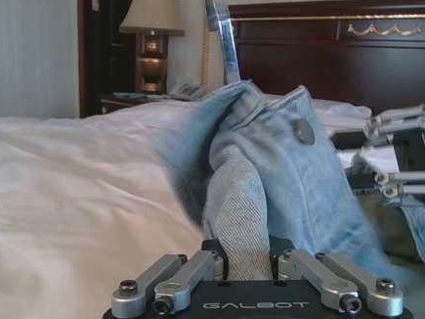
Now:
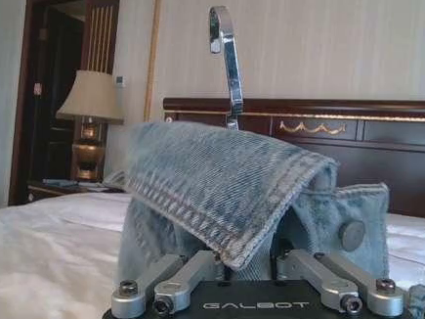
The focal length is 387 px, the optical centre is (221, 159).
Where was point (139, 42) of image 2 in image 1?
out of view
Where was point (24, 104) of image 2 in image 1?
[84, 19]
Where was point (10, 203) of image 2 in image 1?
[81, 115]
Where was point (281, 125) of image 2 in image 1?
[350, 29]
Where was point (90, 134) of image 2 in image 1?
[152, 47]
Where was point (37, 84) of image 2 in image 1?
out of view
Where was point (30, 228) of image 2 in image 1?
[122, 131]
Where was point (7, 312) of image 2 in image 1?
[138, 188]
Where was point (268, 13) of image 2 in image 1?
out of view
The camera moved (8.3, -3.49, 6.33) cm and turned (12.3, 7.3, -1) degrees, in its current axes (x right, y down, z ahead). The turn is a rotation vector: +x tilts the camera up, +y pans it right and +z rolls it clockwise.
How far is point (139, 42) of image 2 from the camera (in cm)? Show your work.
Match in image 1: out of view, so can't triangulate
Depth ≈ 260.2 cm
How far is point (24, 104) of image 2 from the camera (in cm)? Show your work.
Match in image 1: (84, 19)
Lens distortion: small
With the camera's turn undone = (84, 19) rotated by (-12.3, -7.3, 1) degrees = (37, 100)
Parallax in x = 37 - 24 = 13 px
Pixels from centre = 37 - 221 = -184 px
Depth = (focal length * move right - pixels from centre * move ahead) / parallax = (387 * 8.3 - (-184) * 6.33) / 13 = (3212.1 - (-1164.72)) / 13 = 4376.82 / 13 = 336.7 cm
